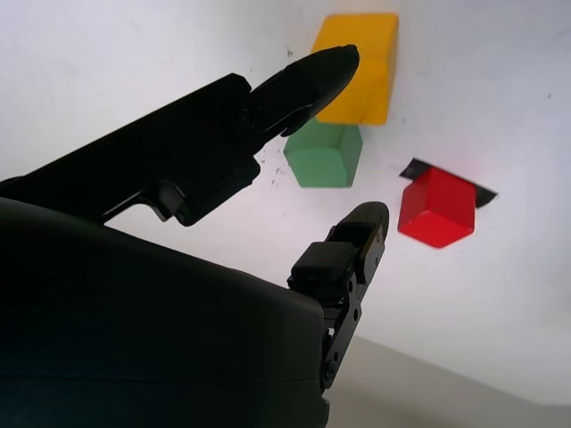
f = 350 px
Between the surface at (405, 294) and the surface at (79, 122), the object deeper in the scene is the surface at (405, 294).
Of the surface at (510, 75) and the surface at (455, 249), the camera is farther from the surface at (455, 249).
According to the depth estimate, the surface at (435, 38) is 21.8 centimeters from the camera.
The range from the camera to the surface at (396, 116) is 27.6 centimeters.
